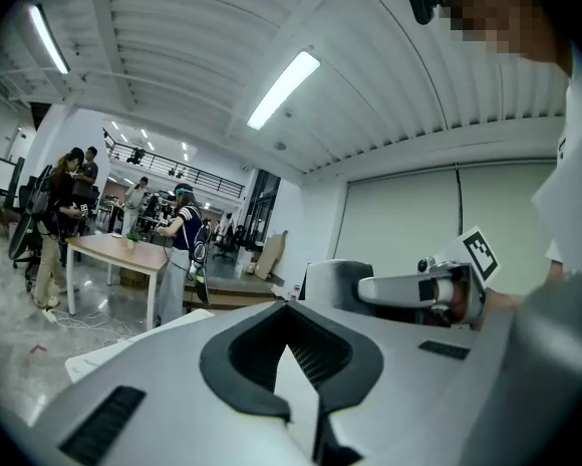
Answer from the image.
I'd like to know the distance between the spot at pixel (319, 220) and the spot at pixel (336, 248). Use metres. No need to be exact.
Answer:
0.6
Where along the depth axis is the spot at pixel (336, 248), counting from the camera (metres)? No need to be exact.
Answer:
2.7
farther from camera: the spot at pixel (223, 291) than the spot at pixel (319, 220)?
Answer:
no
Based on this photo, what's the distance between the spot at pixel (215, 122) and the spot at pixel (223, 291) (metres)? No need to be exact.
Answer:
3.0
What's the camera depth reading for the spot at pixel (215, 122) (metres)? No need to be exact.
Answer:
2.1
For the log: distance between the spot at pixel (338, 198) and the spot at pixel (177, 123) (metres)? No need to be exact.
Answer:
3.3
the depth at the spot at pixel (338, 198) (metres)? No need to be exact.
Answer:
2.7
